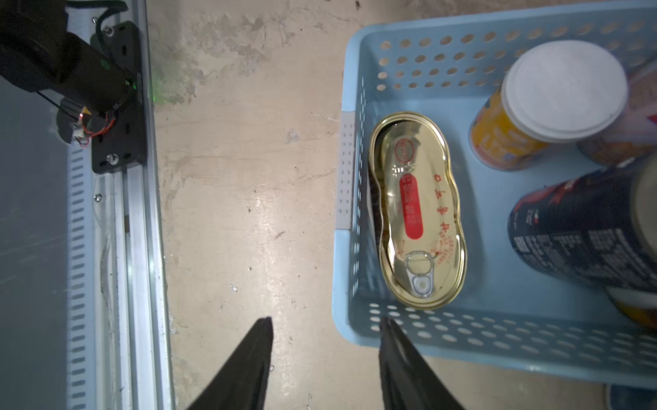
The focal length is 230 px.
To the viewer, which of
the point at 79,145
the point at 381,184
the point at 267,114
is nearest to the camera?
the point at 381,184

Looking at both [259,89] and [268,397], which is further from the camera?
[259,89]

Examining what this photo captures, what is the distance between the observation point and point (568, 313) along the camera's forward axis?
0.196 meters

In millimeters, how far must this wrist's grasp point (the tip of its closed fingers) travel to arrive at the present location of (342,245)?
67

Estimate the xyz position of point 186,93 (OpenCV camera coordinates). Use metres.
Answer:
(-0.181, -0.135, 0.303)

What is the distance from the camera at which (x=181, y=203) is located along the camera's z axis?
0.279 m

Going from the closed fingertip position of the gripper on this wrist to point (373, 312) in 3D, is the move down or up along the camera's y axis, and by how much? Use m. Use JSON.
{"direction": "down", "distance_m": 0.031}

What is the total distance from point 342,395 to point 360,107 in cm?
24.3

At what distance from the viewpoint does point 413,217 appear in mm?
192

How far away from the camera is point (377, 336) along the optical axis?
0.475 feet

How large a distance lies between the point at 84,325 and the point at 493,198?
0.469 m

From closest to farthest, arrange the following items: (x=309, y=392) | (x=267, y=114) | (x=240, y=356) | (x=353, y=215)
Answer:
(x=240, y=356) → (x=353, y=215) → (x=309, y=392) → (x=267, y=114)

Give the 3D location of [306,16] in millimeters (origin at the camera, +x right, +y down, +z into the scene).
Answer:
(-23, -220, 290)

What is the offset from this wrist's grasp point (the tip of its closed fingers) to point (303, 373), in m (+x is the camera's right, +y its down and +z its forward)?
(-0.021, 0.105, 0.131)

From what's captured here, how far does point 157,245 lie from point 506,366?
340mm

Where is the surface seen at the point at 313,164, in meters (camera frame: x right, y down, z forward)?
(-0.012, -0.041, 0.258)

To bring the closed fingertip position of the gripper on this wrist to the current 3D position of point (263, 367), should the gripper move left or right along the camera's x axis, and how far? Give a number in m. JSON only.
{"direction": "left", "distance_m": 0.023}

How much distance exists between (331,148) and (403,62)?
0.332ft

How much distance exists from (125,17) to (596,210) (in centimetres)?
55.6

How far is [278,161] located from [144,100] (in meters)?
0.213

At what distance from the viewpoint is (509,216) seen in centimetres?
21.7

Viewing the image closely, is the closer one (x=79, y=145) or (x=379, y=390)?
(x=379, y=390)

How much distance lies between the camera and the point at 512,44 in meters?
0.177

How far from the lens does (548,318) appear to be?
0.198 metres

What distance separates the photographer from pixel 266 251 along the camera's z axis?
0.252 meters

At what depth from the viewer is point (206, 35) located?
1.023ft

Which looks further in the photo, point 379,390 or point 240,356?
point 379,390
